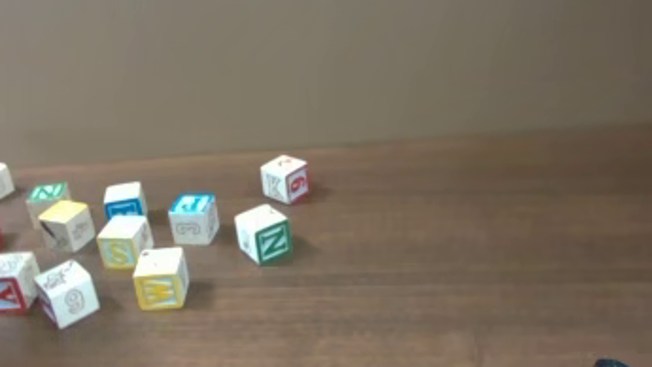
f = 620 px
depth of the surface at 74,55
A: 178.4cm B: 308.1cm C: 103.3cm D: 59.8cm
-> D: 59.8cm
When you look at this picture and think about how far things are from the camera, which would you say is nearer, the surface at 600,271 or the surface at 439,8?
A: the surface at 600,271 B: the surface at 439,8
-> A: the surface at 600,271
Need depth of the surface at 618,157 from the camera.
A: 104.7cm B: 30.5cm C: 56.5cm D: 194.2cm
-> C: 56.5cm
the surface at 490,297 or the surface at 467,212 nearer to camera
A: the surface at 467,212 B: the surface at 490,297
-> B: the surface at 490,297
